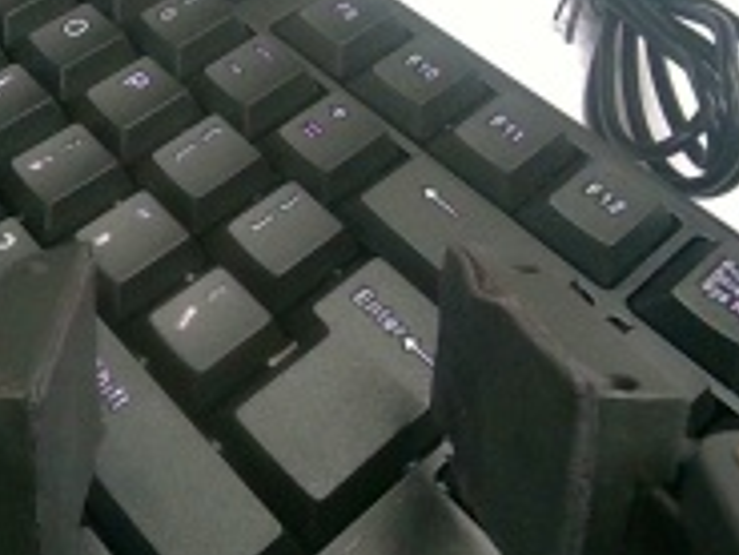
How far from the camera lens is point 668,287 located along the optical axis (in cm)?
13.8

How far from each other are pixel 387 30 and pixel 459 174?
3.2 cm

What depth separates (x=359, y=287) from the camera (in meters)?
0.130

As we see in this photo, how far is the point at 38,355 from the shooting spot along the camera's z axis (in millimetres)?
72

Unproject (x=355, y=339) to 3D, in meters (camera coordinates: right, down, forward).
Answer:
(-0.002, 0.009, 0.125)

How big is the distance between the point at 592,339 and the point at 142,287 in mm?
70

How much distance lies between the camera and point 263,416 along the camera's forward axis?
0.117m

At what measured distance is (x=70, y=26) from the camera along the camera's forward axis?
0.153 meters

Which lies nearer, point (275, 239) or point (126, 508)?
point (126, 508)

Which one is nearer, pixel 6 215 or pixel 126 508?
pixel 126 508

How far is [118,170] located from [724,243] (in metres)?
0.093

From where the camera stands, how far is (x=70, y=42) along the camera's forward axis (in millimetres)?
151

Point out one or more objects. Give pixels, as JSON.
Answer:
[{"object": "coiled cable", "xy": [636, 6]}]

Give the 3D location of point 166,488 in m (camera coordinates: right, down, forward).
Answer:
(-0.026, 0.027, 0.111)

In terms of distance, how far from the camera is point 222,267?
134mm

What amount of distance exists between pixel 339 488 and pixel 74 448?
43 mm

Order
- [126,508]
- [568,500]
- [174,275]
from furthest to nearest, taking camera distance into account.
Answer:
1. [174,275]
2. [126,508]
3. [568,500]

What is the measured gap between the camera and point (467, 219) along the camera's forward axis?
0.458ft
